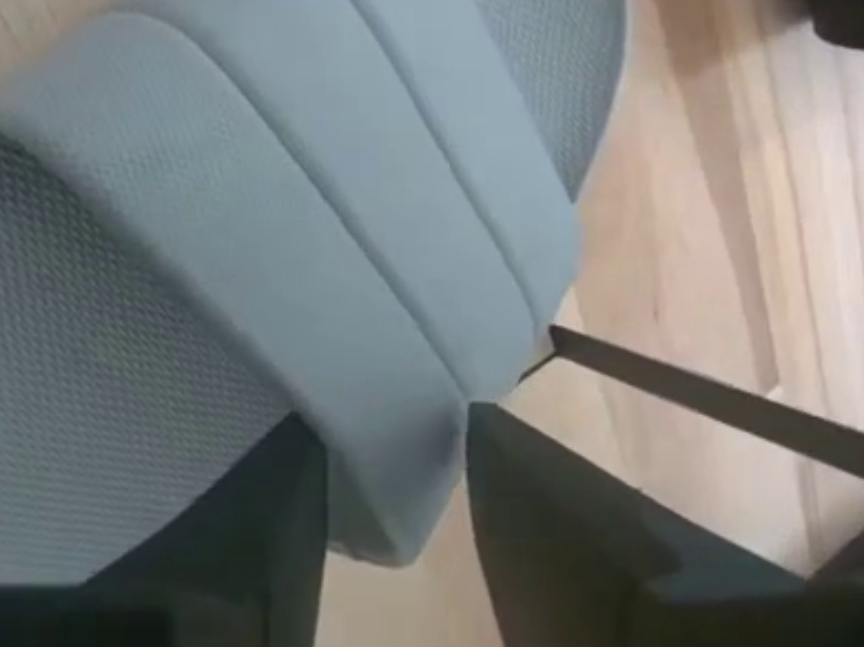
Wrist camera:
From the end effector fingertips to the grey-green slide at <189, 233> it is 0.043 m.
